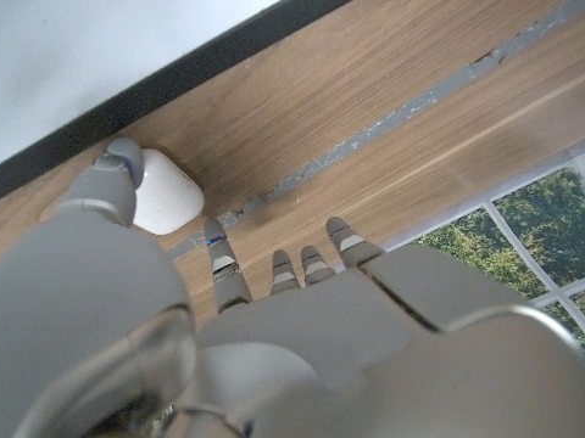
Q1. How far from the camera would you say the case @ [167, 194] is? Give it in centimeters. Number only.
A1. 14.7

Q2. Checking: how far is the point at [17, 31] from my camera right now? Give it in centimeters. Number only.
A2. 7.7

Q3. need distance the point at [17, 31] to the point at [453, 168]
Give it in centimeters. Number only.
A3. 36.1

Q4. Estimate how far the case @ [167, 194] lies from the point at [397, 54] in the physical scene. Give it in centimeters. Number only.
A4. 15.1

